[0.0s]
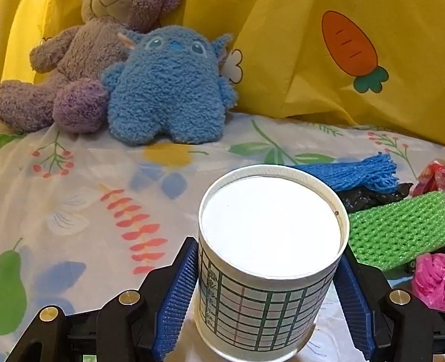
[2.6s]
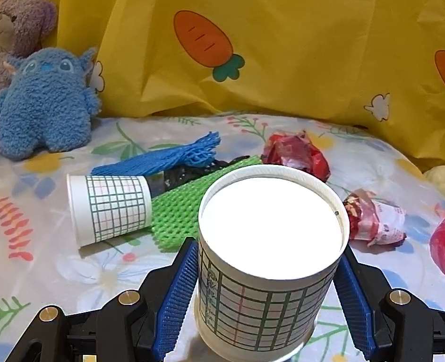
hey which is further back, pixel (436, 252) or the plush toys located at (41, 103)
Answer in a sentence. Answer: Between pixel (436, 252) and the plush toys located at (41, 103), the object deeper in the scene is the plush toys located at (41, 103).
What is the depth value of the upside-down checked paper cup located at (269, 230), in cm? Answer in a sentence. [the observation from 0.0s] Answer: From the lens, the upside-down checked paper cup located at (269, 230) is about 9.0cm away.
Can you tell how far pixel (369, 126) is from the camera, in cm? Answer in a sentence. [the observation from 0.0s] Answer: In camera coordinates, pixel (369, 126) has a depth of 46.7cm.
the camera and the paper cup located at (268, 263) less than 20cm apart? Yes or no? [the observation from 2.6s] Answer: Yes
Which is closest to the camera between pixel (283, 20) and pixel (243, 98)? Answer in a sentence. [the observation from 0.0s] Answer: The nearer to the camera, of pixel (283, 20) and pixel (243, 98), is pixel (283, 20).
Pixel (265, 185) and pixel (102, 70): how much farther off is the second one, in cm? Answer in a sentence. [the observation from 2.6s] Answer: Pixel (102, 70) sits deeper in the scene than pixel (265, 185), by 32.8cm.
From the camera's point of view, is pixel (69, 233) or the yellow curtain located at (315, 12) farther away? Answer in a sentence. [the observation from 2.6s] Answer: Between pixel (69, 233) and the yellow curtain located at (315, 12), the one that lies farther from the camera is the yellow curtain located at (315, 12).
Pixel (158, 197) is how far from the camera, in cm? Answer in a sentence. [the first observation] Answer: The camera sees pixel (158, 197) at a depth of 29.0cm.
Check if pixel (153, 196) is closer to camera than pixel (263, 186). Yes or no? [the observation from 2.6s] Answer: No
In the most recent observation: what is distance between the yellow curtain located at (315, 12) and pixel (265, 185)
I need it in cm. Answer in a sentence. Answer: The Euclidean distance from the yellow curtain located at (315, 12) to pixel (265, 185) measures 41.6cm.
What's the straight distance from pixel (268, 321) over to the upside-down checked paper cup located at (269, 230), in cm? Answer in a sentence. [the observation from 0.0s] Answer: A string stretched from pixel (268, 321) to the upside-down checked paper cup located at (269, 230) would measure 3.4cm.
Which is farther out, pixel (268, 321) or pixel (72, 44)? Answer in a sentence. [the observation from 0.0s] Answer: Of pixel (268, 321) and pixel (72, 44), the more distant from the viewpoint is pixel (72, 44).
